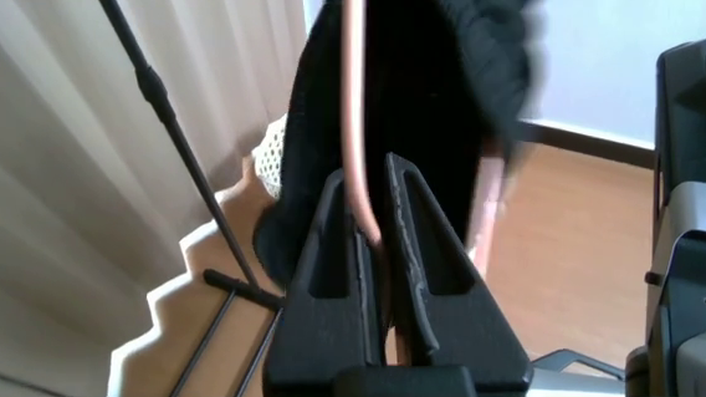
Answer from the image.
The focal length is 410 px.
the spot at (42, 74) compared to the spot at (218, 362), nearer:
The spot at (42, 74)
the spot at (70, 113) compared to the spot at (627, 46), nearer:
The spot at (70, 113)
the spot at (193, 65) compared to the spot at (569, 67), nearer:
The spot at (193, 65)
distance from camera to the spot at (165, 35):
983 mm
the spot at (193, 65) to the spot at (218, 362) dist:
860 mm
